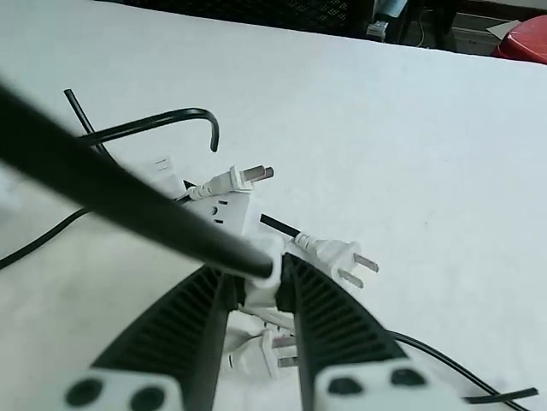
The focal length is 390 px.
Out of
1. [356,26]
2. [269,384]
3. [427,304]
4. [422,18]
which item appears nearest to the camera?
[269,384]

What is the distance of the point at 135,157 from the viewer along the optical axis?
1.010 feet

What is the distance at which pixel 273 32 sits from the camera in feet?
1.378

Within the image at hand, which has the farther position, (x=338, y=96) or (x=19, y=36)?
(x=19, y=36)

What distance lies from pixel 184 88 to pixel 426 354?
0.290 m

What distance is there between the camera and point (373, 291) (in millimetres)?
240

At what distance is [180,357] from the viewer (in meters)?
0.084

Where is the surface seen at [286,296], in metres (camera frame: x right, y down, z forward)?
(0.005, 0.030, 0.120)

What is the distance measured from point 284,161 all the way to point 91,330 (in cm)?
17.5

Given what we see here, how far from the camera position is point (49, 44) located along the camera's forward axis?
406mm

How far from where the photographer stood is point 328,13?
1.866ft

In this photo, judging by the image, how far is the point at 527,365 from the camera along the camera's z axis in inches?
8.38

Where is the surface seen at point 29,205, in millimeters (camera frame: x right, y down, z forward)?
(-172, 3, 281)

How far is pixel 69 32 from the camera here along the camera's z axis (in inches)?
16.52

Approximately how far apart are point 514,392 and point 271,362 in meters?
0.126

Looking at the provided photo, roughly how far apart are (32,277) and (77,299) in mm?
36

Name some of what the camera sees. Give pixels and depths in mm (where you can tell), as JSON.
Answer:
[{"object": "free two-prong plug", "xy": [341, 257], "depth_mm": 208}, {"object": "thick cord", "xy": [129, 187]}]

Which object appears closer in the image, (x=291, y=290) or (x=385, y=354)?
(x=385, y=354)
